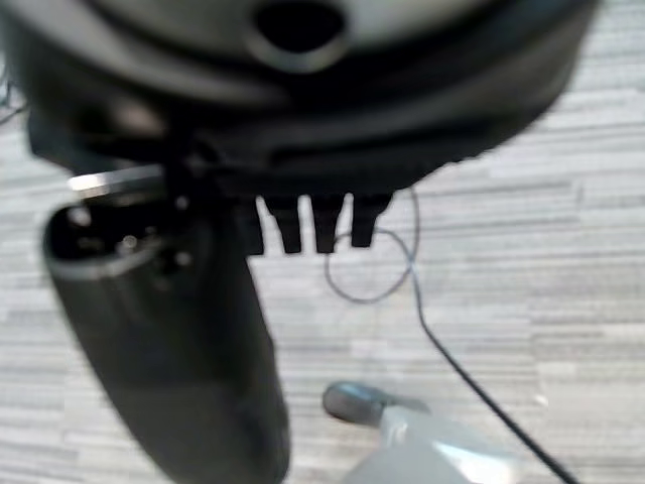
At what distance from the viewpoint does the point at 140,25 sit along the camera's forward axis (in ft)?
0.129

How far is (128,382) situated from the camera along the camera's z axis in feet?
0.218

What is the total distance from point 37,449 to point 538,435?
105.4cm

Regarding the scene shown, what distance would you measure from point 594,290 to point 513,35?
2.363ft

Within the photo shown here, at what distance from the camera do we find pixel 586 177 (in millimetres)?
604

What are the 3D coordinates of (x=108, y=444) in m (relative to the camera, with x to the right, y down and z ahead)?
(-0.458, 0.411, 0.639)

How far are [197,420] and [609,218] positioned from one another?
2.572ft

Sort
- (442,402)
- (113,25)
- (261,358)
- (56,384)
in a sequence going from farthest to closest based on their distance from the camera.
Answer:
1. (56,384)
2. (442,402)
3. (261,358)
4. (113,25)

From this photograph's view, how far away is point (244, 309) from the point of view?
7.5 centimetres

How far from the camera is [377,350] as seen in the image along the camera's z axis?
0.596 metres

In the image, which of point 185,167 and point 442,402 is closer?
point 185,167

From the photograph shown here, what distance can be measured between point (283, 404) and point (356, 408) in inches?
19.91

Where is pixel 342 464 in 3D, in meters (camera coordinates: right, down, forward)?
(0.036, 0.396, 0.562)

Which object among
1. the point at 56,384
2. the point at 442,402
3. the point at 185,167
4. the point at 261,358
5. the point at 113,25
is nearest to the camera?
the point at 113,25

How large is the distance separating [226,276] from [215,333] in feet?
0.043

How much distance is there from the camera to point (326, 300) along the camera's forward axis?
63.6 centimetres

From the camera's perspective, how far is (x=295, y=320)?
0.636 m

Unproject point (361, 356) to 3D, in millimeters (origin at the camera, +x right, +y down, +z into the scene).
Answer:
(77, 207, 599)

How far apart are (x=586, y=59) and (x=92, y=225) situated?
0.948 metres

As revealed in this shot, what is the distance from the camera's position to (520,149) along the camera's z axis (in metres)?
0.637

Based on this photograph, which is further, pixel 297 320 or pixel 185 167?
pixel 297 320

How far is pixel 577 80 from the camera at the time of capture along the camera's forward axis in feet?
2.110

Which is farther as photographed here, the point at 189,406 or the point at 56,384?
the point at 56,384
